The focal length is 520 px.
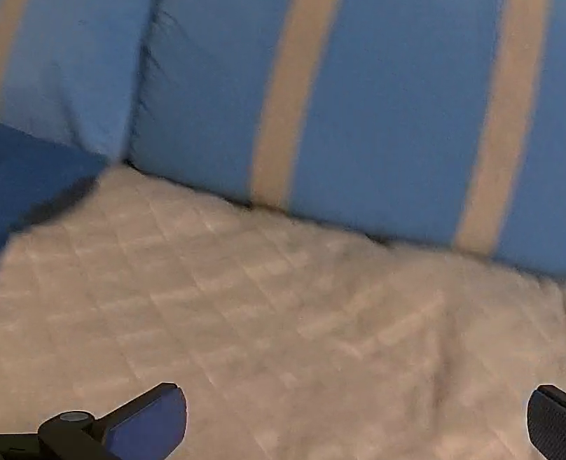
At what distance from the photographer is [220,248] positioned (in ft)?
1.639

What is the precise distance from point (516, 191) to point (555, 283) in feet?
0.370

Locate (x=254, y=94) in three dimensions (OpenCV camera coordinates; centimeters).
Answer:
(-3.1, -13.9, 52.5)

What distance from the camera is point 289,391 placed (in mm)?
350

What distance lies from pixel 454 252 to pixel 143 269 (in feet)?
1.007

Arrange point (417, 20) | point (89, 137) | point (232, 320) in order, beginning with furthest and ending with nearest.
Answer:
point (89, 137) > point (417, 20) > point (232, 320)

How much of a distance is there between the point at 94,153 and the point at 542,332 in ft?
1.682

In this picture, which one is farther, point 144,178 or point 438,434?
point 144,178

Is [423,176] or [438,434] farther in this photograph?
[423,176]

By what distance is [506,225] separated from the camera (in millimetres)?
494

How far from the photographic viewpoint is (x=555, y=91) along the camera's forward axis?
454 millimetres

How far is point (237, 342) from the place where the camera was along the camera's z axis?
39.0cm

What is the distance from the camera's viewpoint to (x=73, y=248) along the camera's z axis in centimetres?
46.6

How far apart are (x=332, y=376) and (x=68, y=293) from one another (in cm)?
22.6

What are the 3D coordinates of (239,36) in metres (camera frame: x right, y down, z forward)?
(-0.050, -0.202, 0.519)

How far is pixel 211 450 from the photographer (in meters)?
0.298

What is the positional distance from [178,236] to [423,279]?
0.238m

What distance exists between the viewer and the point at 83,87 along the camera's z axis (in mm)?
566

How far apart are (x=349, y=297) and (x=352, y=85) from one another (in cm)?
21.0

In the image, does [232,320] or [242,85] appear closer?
[232,320]

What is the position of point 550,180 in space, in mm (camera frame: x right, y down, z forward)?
(264, -52, 471)

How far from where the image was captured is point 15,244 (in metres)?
0.454

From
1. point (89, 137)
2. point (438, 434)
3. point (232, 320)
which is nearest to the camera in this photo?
point (438, 434)
